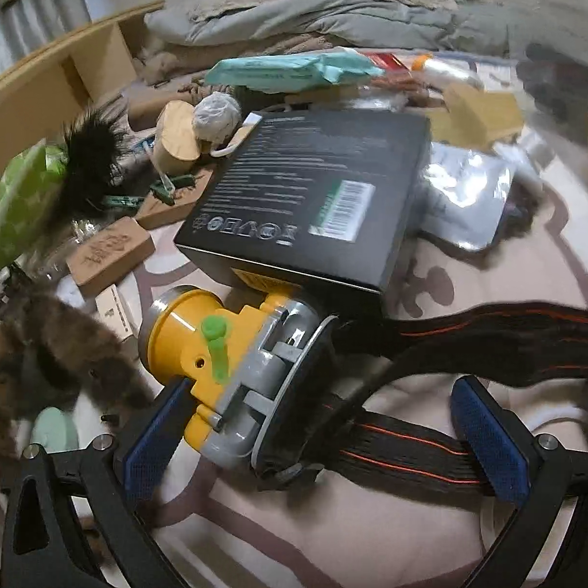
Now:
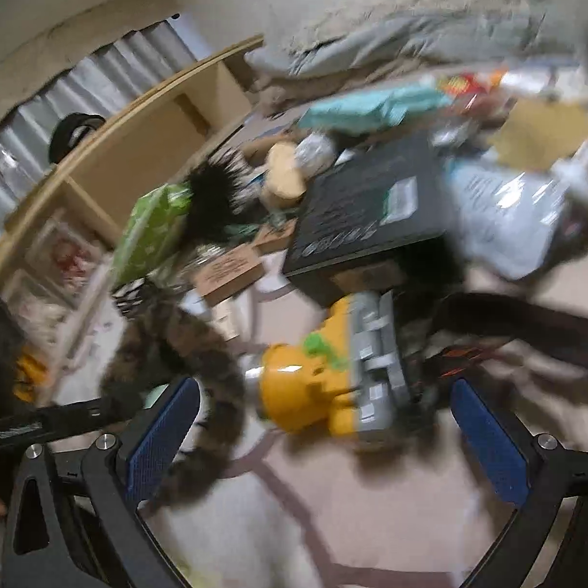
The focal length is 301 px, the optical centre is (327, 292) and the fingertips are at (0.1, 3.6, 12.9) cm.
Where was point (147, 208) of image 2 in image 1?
[19, 171]
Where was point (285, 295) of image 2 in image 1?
[183, 277]
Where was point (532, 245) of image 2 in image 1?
[483, 221]
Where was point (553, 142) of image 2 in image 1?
[492, 126]
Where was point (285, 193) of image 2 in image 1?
[181, 154]
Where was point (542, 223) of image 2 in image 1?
[493, 201]
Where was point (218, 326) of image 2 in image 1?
[106, 323]
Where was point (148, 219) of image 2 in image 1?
[20, 187]
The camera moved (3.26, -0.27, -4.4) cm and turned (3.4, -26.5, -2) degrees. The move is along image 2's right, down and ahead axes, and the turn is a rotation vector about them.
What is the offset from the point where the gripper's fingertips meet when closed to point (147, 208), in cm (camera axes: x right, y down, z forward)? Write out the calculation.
Same point in image 1: (19, 171)
Lens distortion: too large to triangulate
Depth ≈ 26.7 cm
Right of the camera ≈ -19.0 cm
Down from the camera ≈ -8.8 cm
Offset = (right, down, depth) − fingertips = (-19.0, -8.8, 26.7) − (0.1, 3.6, 12.9) = (-19.1, -12.4, 13.8) cm
Between the fingers? no
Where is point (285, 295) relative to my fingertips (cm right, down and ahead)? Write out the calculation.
Same point in image 1: (183, 277)
Lens distortion: too large to triangulate
Depth ≈ 25.0 cm
Right of the camera = (x − centre x) × depth ÷ focal length = (285 − 327) × 25.0 ÷ 301 = -3.5 cm
Down from the camera = (y − centre y) × depth ÷ focal length = (295 − 292) × 25.0 ÷ 301 = 0.2 cm
Offset = (right, down, depth) − fingertips = (-3.5, 0.2, 25.0) − (0.1, 3.6, 12.9) = (-3.6, -3.4, 12.1) cm
Between the fingers? no
